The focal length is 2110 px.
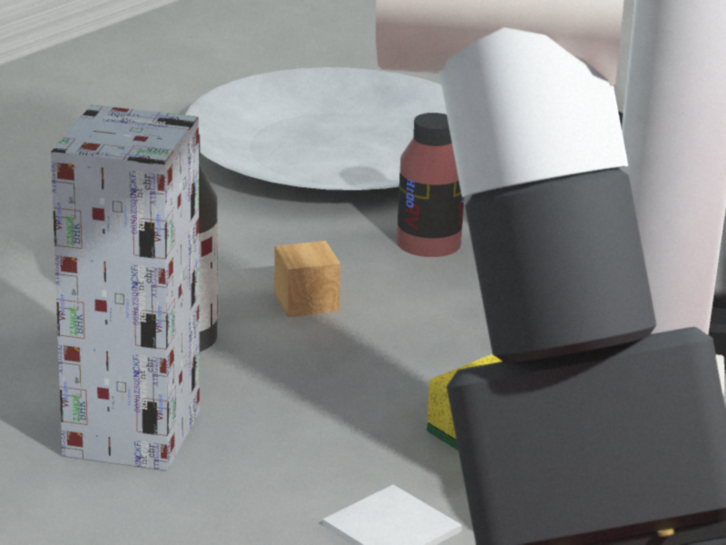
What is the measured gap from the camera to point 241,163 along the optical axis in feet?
5.316

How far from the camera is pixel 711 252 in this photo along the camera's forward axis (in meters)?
1.042

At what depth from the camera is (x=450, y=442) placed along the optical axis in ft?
4.185

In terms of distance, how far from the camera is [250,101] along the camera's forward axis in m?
1.721

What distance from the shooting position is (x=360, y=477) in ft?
4.080

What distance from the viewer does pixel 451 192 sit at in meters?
1.489

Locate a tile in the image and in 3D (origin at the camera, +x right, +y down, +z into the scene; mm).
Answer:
(391,520), at (16, 141, 1195)

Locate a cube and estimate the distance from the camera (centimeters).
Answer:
[307,278], 141.0 centimeters

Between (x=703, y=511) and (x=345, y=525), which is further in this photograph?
(x=345, y=525)

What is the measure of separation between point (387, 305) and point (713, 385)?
0.773 meters

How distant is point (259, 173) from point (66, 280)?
413 mm

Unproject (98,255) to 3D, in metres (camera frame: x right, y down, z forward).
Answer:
(-0.149, -0.009, 1.187)

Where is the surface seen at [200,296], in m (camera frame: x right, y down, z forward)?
(-0.105, 0.015, 1.355)

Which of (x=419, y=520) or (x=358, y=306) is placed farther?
(x=358, y=306)

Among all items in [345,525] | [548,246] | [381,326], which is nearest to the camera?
[548,246]

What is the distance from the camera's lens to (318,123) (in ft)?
5.614

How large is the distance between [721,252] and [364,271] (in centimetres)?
26.3

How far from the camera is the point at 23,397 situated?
131.4 centimetres

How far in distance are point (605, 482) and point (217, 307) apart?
732mm
